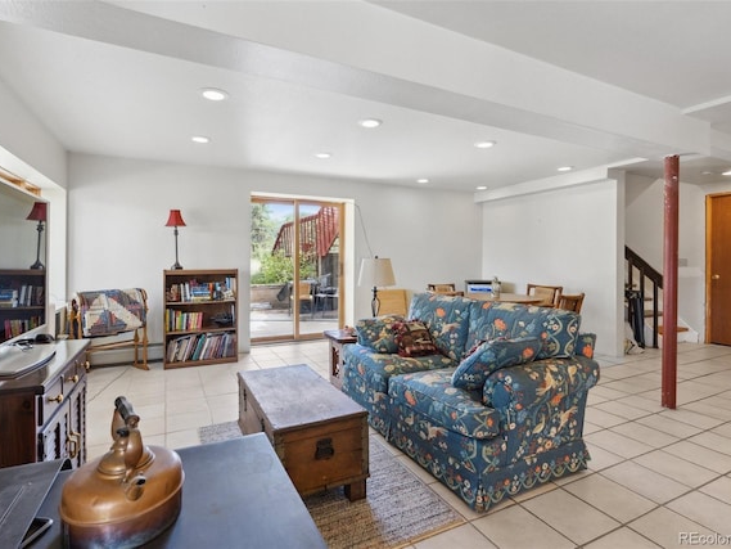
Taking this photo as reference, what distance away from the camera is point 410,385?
2.42 m

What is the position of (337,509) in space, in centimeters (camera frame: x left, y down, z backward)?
(14, 118, -198)

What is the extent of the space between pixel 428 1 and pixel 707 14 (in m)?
1.39

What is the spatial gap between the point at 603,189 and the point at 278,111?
439cm

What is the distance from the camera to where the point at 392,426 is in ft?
8.62

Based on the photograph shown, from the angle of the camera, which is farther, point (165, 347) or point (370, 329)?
point (165, 347)

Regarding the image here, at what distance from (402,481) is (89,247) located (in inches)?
167

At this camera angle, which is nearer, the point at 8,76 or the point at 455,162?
the point at 8,76

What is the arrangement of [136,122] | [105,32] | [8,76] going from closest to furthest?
[105,32], [8,76], [136,122]

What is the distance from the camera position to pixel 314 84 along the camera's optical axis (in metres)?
1.95

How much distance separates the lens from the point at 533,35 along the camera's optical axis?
2.10 meters

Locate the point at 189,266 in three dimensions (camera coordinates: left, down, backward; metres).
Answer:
(2.23, -0.10, -4.89)

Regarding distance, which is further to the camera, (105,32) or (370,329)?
(370,329)

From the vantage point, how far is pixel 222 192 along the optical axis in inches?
199

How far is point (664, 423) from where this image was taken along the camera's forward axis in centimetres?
313

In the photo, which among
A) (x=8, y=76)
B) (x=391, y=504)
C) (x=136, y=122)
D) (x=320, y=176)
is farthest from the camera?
(x=320, y=176)

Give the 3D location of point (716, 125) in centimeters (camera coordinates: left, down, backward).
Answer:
(-302, -129, -352)

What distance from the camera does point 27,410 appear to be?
1.44 metres

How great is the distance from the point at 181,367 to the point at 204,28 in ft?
12.9

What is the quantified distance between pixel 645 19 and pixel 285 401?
2.68 m

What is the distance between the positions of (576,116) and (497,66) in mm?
717

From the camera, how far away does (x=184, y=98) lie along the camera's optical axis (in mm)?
2851

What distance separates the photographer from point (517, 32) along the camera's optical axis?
2073 millimetres
